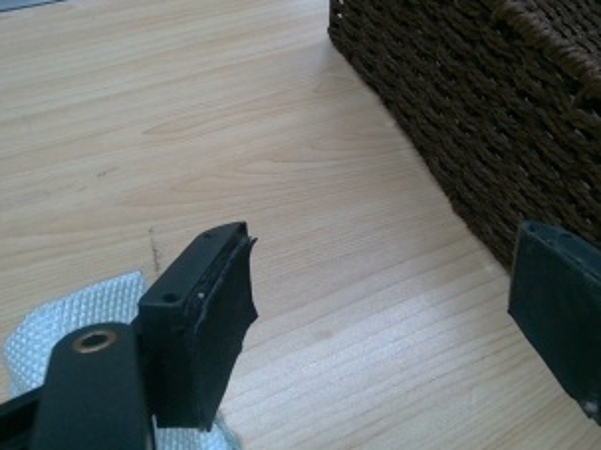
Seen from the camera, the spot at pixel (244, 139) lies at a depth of 298 mm.
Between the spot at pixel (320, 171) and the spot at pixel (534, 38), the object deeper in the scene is the spot at pixel (320, 171).
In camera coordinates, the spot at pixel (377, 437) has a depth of 197 mm.
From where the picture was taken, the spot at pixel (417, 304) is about 230 mm away.
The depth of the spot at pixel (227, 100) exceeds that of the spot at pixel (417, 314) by 91 mm.
